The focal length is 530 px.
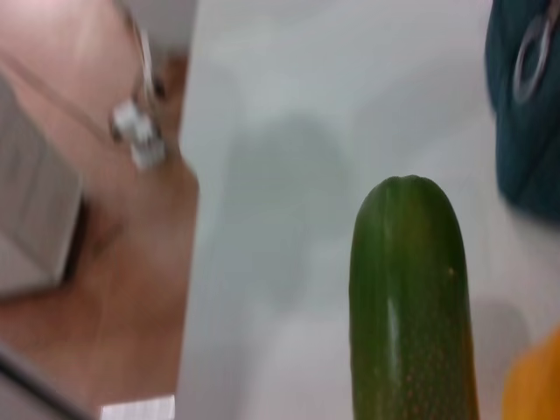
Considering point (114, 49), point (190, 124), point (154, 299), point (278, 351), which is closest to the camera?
point (278, 351)

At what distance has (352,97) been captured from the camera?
454mm

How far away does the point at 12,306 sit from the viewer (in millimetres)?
1487

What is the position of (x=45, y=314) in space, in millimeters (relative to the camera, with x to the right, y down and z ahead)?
(-641, 274, 1422)

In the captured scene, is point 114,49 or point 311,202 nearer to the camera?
point 311,202

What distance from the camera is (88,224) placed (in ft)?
5.17

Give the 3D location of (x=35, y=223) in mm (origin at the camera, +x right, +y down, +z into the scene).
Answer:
(-650, 31, 1387)

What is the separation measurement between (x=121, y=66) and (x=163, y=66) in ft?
0.76

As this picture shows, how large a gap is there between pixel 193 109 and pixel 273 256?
18.8cm

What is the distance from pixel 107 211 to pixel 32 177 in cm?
24.9

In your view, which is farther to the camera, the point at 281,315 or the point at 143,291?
the point at 143,291

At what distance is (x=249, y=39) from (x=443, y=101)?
0.22 meters

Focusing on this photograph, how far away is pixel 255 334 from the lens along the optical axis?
355 mm

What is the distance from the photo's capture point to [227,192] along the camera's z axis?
0.43 meters

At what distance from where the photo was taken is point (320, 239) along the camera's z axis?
0.38m

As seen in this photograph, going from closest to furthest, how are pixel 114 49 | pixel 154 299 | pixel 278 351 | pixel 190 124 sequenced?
pixel 278 351, pixel 190 124, pixel 154 299, pixel 114 49

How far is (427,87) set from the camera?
43.0 cm

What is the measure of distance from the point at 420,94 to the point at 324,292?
0.604 feet

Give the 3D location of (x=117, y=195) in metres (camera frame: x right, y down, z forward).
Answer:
(-0.512, -0.049, 1.619)

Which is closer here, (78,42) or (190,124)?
(190,124)

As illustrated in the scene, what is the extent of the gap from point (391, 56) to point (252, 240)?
210 mm

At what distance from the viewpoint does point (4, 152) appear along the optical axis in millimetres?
1301

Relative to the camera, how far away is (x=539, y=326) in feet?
0.99
